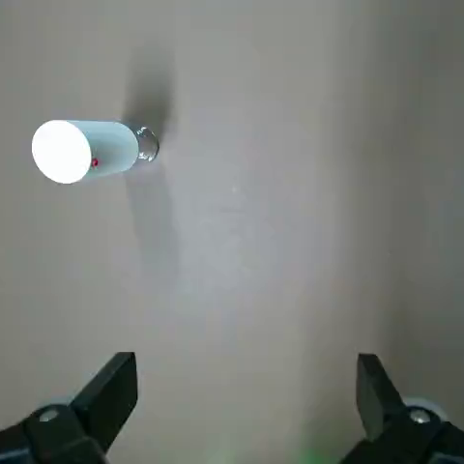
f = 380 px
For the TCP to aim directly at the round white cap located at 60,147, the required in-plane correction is 191 millimeters left and 110 millimeters up.
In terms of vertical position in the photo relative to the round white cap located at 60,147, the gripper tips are further down.
